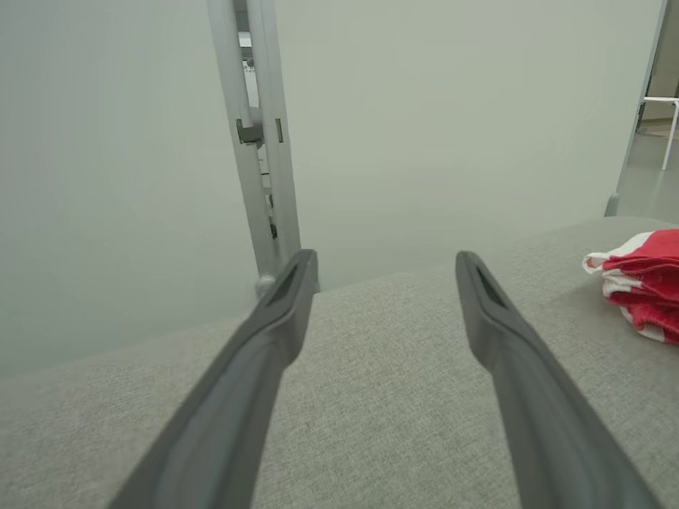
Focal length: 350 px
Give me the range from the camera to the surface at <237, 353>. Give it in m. 0.072 m
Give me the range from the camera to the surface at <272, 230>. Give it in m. 0.597 m
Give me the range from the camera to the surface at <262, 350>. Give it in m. 0.074 m
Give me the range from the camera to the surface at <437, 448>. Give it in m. 0.174 m
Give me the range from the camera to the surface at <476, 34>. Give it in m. 0.557 m
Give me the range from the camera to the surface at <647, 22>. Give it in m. 0.678 m
